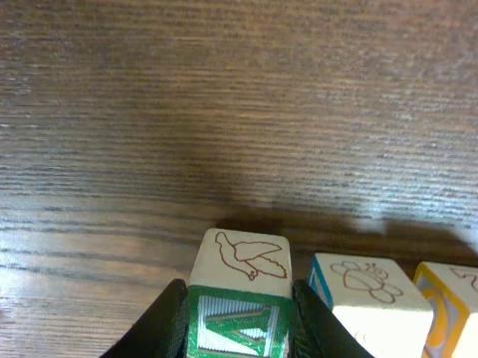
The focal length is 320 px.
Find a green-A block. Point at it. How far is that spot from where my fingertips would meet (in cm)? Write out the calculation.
Where the fingertips would meet: at (236, 296), depth ≈ 9.5 cm
Green-A block: at (238, 321), depth ≈ 8.3 cm
Ahead = object depth - fingertip depth = 8.3 - 9.5 = -1.2 cm
Right of the fingertips ≈ 0.1 cm
Down from the fingertips ≈ 0.2 cm
Straight-line distance = sqrt(ahead^2 + right^2 + down^2) = sqrt((-1.2)^2 + 0.1^2 + 0.2^2) = 1.2 cm
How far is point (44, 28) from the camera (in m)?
0.102
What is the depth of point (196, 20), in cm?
10.1
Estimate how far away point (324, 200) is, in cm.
11.7
